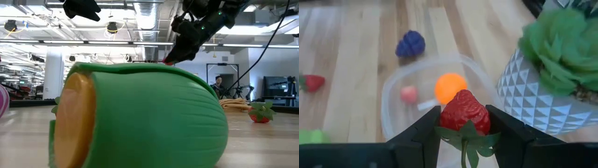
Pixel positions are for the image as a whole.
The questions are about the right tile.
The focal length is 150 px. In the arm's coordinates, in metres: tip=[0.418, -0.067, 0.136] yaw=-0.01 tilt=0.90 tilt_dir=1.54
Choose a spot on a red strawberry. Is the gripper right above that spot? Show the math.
Red strawberry: pixel (465, 112)
Spot straight below the gripper: (463, 110)
Error right in the image: about -0.002 m
Error up in the image: about -0.010 m
Image right, in the arm's axes = (cos(yaw), sin(yaw)) = (cos(-0.01), sin(-0.01)) = (1.000, -0.010)
Image up, in the arm's axes = (-sin(yaw), cos(yaw)) = (0.010, 1.000)
Move = error right * image right + error up * image up = -0.002 * (1.000, -0.010) + (-0.010) * (0.010, 1.000) = (-0.002, -0.010) m
Target = tip + move = (0.418, -0.067) + (-0.002, -0.010) = (0.416, -0.077) m
Distance to move = sqrt((-0.002)^2 + (-0.010)^2) = 0.010 m
Lined up (within 0.02 m)? 0.010 < 0.02, so yes
